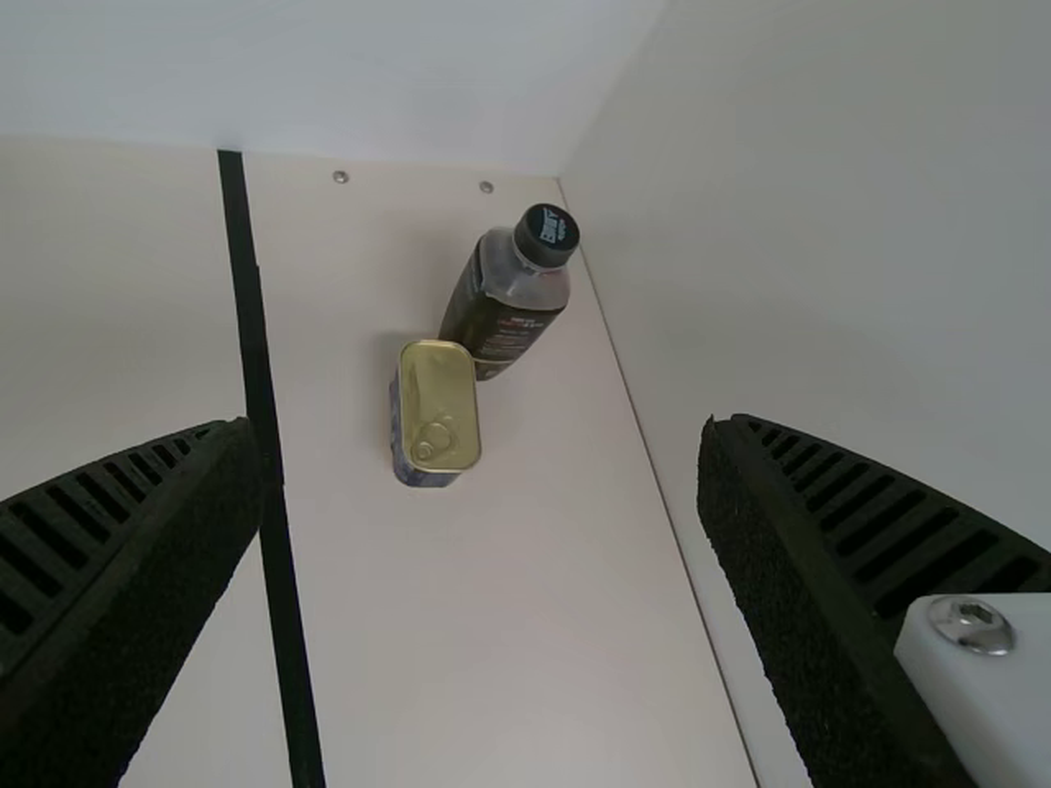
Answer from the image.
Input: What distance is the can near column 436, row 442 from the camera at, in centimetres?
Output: 44.6 centimetres
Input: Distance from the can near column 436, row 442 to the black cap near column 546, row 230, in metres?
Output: 0.160 metres
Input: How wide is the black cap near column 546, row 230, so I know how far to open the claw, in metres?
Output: 0.038 metres
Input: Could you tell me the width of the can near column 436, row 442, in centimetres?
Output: 6.0 centimetres
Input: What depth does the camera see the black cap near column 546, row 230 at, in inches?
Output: 16.0 inches
